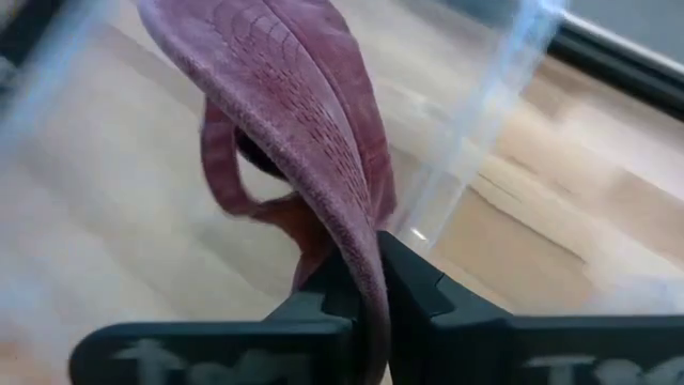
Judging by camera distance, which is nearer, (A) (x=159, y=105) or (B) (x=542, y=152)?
(B) (x=542, y=152)

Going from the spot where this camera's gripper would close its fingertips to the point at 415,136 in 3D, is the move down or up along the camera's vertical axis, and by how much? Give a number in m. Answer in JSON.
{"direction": "up", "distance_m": 0.067}

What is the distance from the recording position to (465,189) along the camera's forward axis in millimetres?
275

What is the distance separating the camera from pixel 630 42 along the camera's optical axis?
0.275 meters

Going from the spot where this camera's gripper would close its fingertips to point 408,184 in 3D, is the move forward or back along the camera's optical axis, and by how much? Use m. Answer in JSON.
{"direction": "forward", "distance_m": 0.174}

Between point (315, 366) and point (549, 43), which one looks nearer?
point (315, 366)

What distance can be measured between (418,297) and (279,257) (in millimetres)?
234

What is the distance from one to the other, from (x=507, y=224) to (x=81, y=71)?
0.447m

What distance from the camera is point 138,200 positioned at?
0.323m

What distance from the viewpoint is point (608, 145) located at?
0.262 meters

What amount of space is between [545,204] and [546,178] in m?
0.021

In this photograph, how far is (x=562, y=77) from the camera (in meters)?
0.279

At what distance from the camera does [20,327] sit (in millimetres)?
316

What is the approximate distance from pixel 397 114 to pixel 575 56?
152mm

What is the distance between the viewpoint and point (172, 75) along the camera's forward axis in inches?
13.64

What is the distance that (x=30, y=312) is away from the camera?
318 millimetres

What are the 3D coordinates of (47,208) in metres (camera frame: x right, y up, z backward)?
(-0.291, -0.014, -0.339)

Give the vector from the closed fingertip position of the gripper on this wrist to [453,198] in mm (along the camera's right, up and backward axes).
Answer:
(78, 15, -166)

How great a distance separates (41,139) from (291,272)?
1.008 feet

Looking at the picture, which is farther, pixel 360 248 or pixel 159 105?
pixel 159 105

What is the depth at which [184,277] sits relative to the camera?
0.983 feet

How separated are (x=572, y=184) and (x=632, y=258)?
64 mm

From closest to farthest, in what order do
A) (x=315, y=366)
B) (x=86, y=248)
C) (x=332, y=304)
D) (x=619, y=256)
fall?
1. (x=315, y=366)
2. (x=332, y=304)
3. (x=619, y=256)
4. (x=86, y=248)

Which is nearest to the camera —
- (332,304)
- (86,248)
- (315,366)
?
(315,366)

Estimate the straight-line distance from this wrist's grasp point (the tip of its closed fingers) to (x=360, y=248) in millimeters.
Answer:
35

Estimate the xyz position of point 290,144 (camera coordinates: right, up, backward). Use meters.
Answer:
(-0.011, 0.010, -0.074)

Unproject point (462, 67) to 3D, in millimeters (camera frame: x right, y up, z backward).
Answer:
(104, 108, -296)
